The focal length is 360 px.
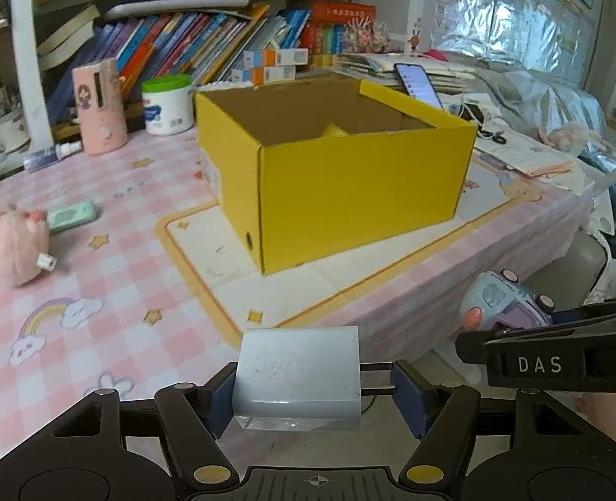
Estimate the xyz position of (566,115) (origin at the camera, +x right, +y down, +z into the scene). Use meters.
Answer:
(1.665, -0.929, 1.820)

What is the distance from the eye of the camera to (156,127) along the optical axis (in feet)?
1.989

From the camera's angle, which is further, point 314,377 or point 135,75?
point 135,75

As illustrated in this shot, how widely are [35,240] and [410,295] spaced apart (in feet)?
1.214

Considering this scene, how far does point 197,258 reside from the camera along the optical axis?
34.4cm

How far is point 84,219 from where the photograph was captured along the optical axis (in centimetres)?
38.1

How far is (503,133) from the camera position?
72.1 cm

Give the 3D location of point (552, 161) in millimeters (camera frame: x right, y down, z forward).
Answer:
(501, -194, 614)

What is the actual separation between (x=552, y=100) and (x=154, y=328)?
2.344 meters

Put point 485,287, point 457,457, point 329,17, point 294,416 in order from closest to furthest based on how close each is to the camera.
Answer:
point 457,457, point 294,416, point 485,287, point 329,17

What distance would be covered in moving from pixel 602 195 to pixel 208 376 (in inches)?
61.87

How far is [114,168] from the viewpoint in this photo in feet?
1.695

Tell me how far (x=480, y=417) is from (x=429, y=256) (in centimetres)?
29.5

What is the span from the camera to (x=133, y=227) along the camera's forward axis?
384 mm

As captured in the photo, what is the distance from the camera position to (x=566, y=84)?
2.218 metres

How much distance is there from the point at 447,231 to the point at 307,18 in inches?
30.03

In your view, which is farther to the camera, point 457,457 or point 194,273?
point 194,273

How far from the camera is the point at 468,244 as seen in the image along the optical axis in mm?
383

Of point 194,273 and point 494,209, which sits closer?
point 194,273

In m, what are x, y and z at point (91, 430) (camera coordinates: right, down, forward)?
(-0.058, 0.046, 0.074)

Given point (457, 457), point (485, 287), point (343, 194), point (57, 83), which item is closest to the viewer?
point (457, 457)

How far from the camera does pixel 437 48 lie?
4.566ft

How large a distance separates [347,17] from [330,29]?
6.3cm
